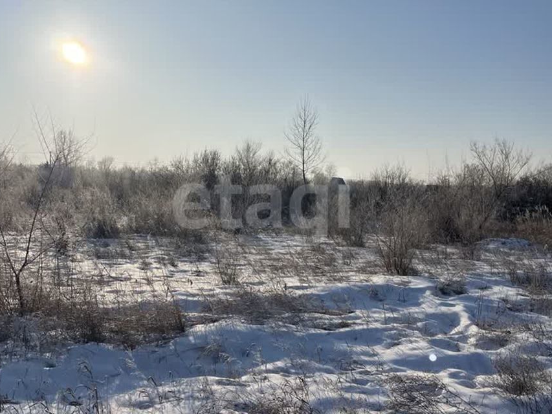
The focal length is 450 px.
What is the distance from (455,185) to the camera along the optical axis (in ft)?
44.3

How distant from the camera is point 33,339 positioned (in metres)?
3.98

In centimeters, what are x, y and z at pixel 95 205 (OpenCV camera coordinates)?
(-496, -4, 1227)

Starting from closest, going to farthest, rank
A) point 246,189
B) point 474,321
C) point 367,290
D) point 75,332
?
point 75,332, point 474,321, point 367,290, point 246,189

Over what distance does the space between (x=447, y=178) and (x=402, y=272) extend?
295 inches

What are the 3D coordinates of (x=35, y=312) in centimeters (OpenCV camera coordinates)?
(-243, 107, 451)

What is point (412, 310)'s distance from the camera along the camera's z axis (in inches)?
211

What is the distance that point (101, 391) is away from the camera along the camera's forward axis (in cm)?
322

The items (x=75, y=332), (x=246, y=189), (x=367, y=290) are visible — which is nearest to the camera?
(x=75, y=332)

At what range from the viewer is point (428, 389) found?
129 inches

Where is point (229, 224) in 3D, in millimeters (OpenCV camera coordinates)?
(-1382, 527, 13324)

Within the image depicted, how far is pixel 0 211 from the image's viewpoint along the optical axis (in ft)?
24.4

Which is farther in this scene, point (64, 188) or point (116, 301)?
point (64, 188)

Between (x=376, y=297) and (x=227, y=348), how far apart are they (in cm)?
257

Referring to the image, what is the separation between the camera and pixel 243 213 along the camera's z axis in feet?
47.5

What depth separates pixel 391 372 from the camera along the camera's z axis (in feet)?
11.9

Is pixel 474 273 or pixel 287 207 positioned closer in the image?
pixel 474 273

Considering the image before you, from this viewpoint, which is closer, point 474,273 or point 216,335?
point 216,335

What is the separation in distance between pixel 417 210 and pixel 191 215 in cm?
631

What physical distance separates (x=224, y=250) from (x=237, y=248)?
521mm

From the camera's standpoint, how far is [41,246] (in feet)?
16.3

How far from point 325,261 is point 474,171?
7.69m

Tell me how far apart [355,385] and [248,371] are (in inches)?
33.7
